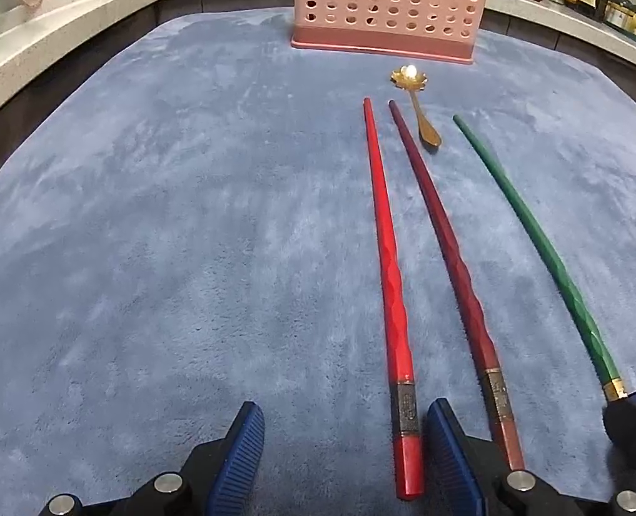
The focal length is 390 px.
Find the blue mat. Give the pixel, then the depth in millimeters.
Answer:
[122,245], 168 millimeters

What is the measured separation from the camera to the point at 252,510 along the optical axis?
9.8 centimetres

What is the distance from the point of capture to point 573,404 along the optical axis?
0.386ft

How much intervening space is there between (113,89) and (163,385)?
0.982 feet

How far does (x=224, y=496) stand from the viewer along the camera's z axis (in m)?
0.07

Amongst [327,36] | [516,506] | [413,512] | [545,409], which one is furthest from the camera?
[327,36]

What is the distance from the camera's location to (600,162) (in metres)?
0.24

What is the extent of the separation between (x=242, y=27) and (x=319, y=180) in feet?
1.08

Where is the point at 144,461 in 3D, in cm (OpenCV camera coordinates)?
(-6.0, 6.6, 10.6)

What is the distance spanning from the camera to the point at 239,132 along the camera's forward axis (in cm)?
23.0

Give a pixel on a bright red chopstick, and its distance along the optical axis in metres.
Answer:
(391, 288), 0.149 metres

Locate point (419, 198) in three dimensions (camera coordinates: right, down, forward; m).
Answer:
(0.051, -0.031, 0.191)

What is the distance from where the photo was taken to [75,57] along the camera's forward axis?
15.13 inches

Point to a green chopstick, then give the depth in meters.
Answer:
[540, 240], 0.173 meters

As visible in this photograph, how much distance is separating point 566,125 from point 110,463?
384 millimetres

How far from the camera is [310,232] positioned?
0.567 feet

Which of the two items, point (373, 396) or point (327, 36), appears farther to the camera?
point (327, 36)

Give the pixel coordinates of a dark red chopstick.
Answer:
(451, 268)

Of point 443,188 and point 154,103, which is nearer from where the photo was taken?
point 443,188

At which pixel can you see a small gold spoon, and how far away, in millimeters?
[414,100], 265 millimeters

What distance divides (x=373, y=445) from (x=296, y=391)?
31 mm

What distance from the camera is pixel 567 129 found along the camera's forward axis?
26.8 cm
